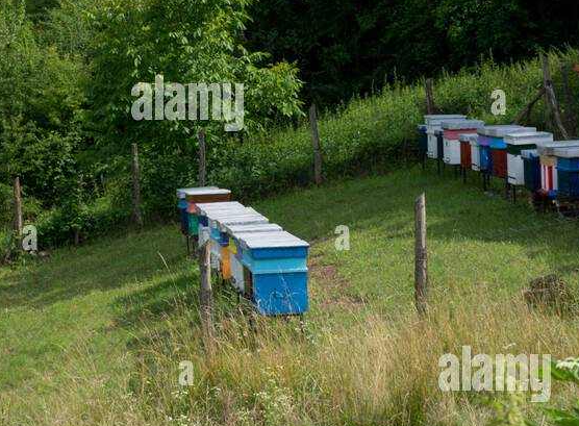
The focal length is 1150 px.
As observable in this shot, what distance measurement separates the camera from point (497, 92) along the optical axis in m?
23.1

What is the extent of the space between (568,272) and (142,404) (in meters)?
7.06

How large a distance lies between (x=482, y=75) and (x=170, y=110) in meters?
7.95

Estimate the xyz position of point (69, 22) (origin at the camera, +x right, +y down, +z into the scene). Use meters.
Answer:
(-6.72, -5.82, 34.63)

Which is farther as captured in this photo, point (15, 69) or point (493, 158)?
point (15, 69)

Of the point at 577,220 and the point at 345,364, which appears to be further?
the point at 577,220

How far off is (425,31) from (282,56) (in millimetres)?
4863

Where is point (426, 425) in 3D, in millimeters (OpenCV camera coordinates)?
(892, 1393, 7791)

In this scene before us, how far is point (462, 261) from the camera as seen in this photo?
15249 mm

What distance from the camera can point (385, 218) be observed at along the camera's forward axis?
19.7m

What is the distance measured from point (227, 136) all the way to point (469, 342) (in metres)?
17.1

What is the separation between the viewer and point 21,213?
27757 mm

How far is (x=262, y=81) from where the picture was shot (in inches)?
954

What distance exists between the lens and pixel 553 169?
54.3 feet

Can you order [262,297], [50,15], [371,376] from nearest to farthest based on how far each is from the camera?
[371,376] → [262,297] → [50,15]

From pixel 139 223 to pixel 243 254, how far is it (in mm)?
13556

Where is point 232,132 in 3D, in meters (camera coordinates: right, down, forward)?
(-1.27, -1.80, 25.76)

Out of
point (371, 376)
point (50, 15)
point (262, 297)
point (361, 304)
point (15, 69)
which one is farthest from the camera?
point (50, 15)

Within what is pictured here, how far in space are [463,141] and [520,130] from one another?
1850mm

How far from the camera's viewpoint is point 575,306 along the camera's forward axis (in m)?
11.0

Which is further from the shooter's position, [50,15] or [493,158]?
[50,15]

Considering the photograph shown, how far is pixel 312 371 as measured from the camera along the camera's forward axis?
865cm

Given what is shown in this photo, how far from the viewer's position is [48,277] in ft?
73.0
